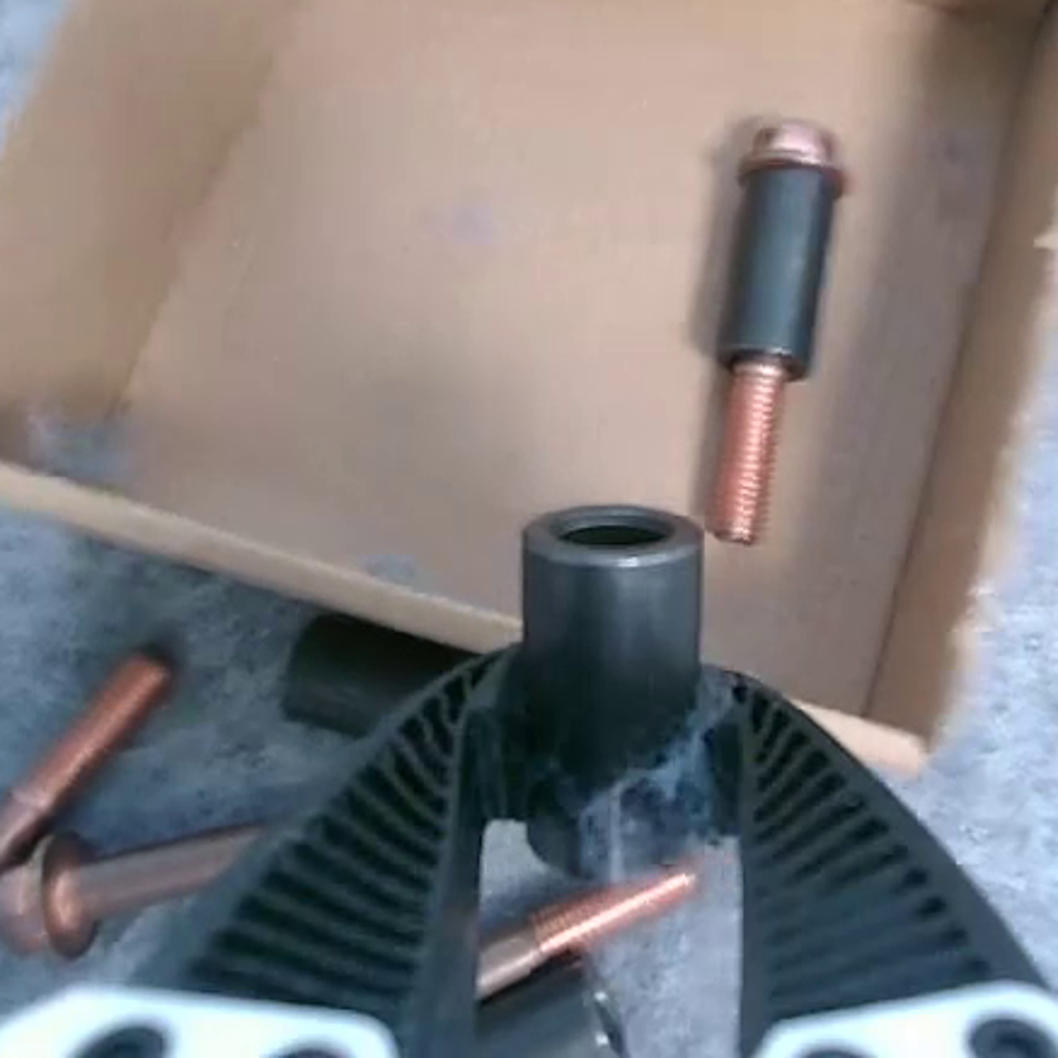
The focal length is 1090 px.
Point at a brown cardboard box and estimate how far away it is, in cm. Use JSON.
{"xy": [325, 284], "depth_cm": 21.1}
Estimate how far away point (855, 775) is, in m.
0.102
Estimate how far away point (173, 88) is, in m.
0.196
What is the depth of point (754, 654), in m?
0.191
